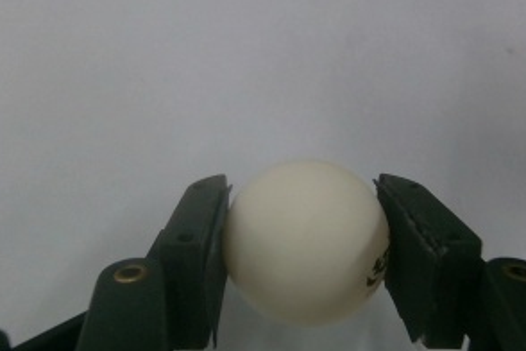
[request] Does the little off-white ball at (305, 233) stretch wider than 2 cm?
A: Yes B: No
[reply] A
